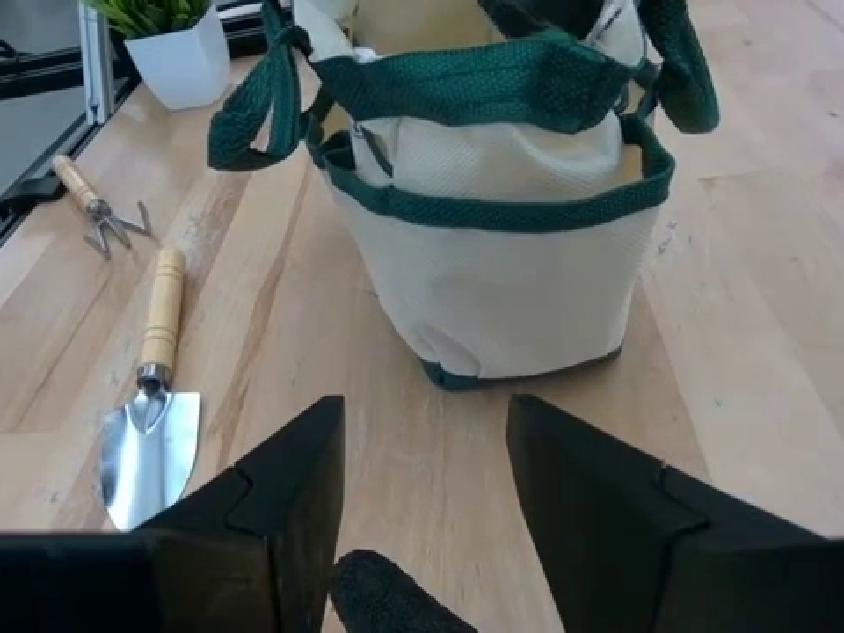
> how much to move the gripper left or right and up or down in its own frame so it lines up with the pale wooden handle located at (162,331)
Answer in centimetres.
11.7 cm left, 5.1 cm down
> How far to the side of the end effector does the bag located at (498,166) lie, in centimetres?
2.2 cm right
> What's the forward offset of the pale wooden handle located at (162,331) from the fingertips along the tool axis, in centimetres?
17.6 cm
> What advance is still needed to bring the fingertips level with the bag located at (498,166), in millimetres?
58 mm
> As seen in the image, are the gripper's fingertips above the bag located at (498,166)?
no
